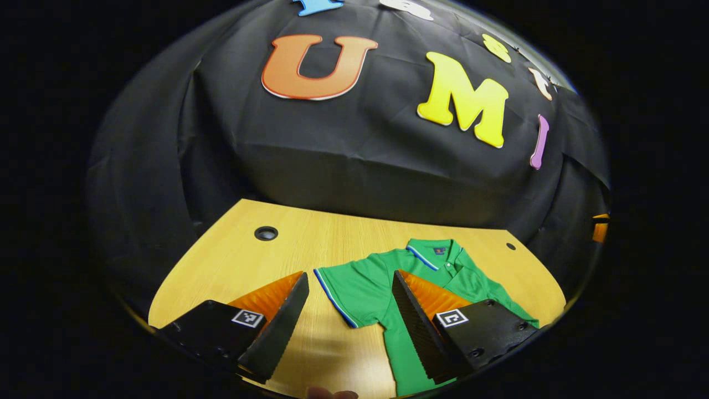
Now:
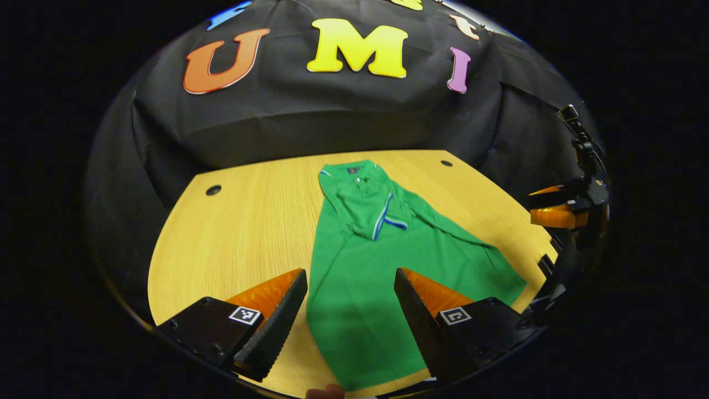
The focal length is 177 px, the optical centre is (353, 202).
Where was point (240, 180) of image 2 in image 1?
[303, 229]
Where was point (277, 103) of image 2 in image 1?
[375, 146]
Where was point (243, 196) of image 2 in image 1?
[307, 257]
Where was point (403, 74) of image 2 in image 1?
[501, 144]
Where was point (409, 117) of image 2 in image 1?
[491, 194]
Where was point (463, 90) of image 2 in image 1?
[538, 165]
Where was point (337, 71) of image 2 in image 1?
[446, 125]
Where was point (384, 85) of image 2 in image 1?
[484, 154]
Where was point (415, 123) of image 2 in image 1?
[495, 200]
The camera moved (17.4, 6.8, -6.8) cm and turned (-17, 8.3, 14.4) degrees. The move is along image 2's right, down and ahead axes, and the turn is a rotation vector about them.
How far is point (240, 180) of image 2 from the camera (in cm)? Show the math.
In image 1: (303, 229)
Lens distortion: too large to triangulate
Depth ~ 46.5 cm
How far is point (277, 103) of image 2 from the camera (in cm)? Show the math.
In image 1: (375, 146)
Lens distortion: too large to triangulate
Depth ~ 42.8 cm
